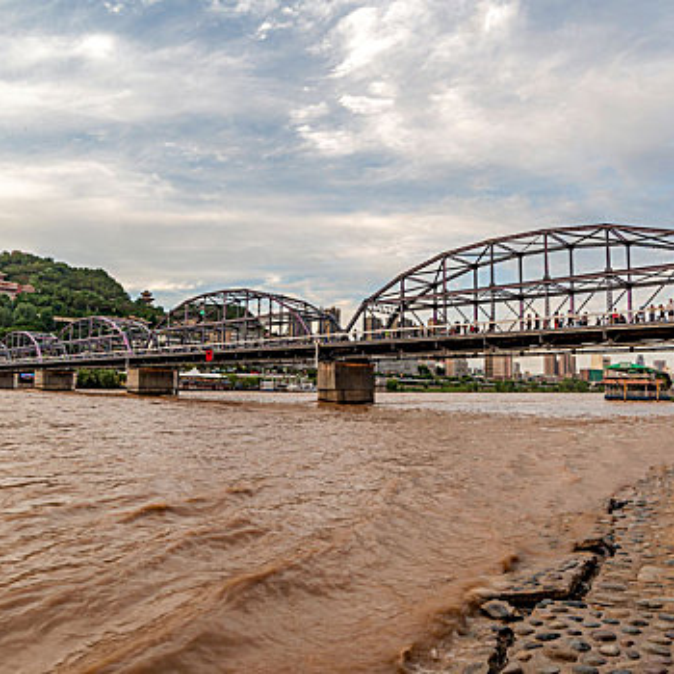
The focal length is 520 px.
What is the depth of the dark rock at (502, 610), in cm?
497.3
